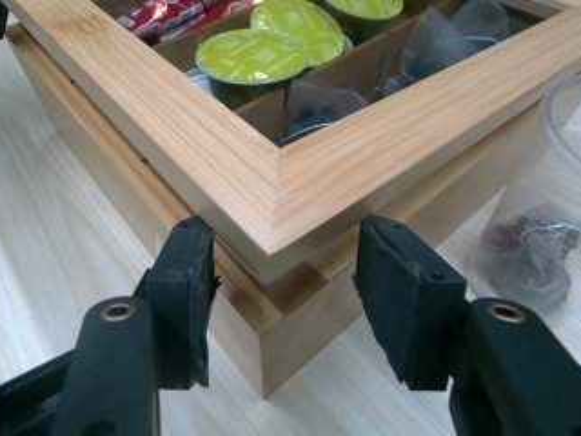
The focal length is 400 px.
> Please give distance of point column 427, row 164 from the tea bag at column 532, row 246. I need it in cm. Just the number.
8
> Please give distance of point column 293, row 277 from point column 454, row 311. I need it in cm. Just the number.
4
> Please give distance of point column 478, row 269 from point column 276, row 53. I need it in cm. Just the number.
14
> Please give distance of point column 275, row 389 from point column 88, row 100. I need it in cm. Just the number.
15
